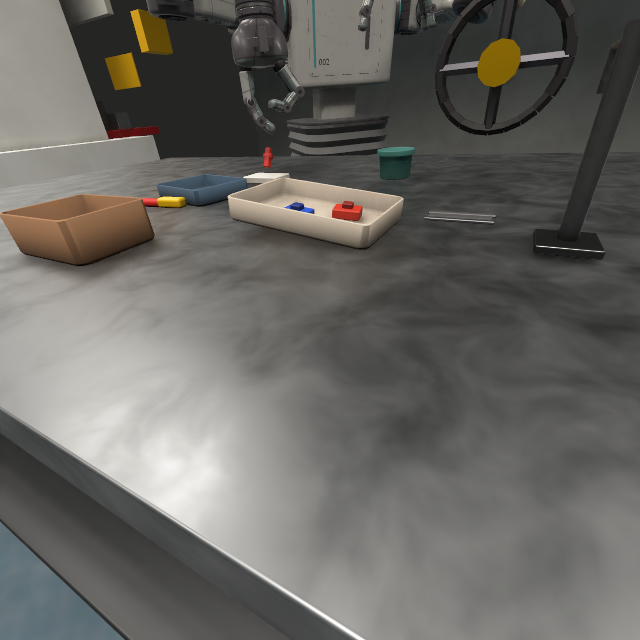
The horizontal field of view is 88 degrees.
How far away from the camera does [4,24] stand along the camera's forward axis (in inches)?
78.68

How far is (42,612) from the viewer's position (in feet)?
2.540

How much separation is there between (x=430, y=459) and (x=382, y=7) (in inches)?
53.46

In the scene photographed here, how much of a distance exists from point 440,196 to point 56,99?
117.85 inches

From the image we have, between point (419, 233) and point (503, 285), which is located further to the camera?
point (419, 233)

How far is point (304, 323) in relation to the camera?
0.758ft

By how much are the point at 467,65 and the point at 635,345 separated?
479 millimetres

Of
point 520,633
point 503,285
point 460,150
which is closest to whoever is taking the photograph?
point 520,633

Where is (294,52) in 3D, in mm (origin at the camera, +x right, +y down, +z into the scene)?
(-79, -827, 1026)

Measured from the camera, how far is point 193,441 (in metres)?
0.153

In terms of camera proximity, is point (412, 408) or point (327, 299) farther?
point (327, 299)

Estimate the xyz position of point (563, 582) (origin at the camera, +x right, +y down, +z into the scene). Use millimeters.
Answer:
(73, 79, 100)

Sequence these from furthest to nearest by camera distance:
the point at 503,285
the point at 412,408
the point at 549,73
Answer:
the point at 549,73 → the point at 503,285 → the point at 412,408

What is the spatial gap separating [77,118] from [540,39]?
6575 mm

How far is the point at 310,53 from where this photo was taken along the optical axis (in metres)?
1.036

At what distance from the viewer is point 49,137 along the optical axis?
90.44 inches

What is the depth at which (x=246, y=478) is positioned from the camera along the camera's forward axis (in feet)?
0.445

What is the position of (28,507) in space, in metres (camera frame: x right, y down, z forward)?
(-0.162, 0.104, 0.184)

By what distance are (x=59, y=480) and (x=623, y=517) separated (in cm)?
27.3

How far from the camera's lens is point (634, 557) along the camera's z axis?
0.342ft

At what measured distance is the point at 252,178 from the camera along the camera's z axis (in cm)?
67.0

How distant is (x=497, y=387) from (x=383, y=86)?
786.2 cm

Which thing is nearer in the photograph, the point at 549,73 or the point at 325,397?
the point at 325,397
